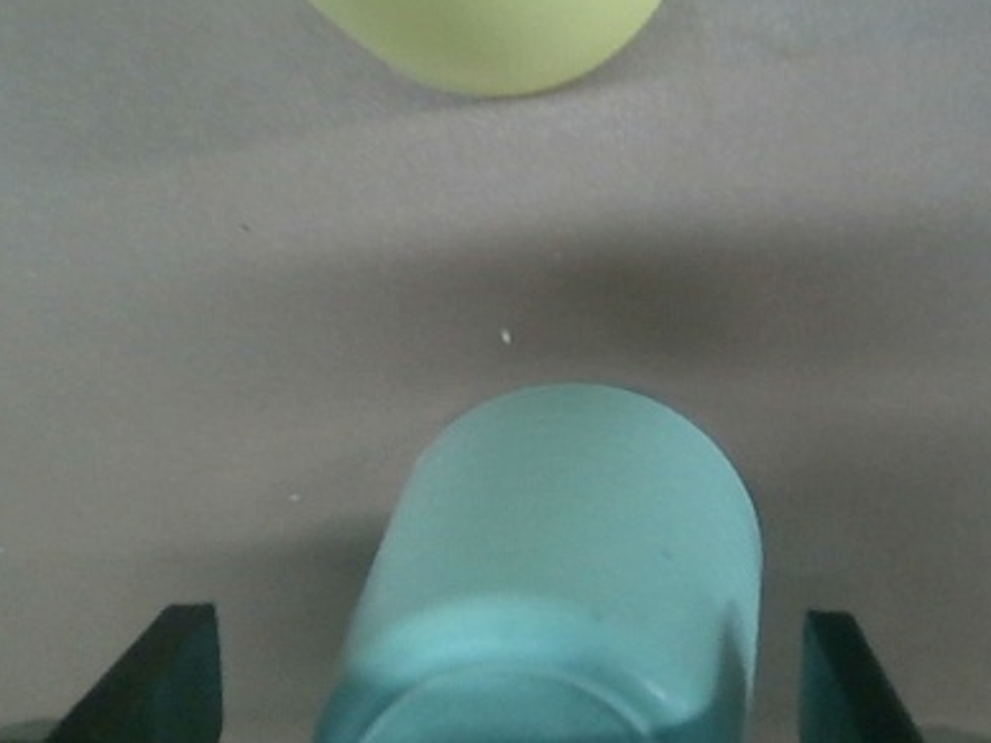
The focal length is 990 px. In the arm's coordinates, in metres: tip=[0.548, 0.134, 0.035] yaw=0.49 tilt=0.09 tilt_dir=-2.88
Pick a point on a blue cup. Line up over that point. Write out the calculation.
Blue cup: pixel (532, 721)
Spot straight below the gripper: (521, 636)
Error right in the image ~ 0.007 m
Error up in the image ~ 0.010 m (measured in the arm's xy plane; from this camera angle, the point appears below the landing spot)
Image right, in the arm's axes = (cos(yaw), sin(yaw)) = (cos(0.49), sin(0.49)) = (0.882, 0.471)
Image up, in the arm's axes = (-sin(yaw), cos(yaw)) = (-0.471, 0.882)
Move = error right * image right + error up * image up = 0.007 * (0.882, 0.471) + 0.010 * (-0.471, 0.882) = (0.001, 0.012) m
Goal = tip + move = (0.548, 0.134) + (0.001, 0.012) = (0.549, 0.146) m
Distance to move = sqrt(0.001**2 + 0.012**2) = 0.012 m
Lined up before moving (within 0.02 m)? 0.012 < 0.02, so yes
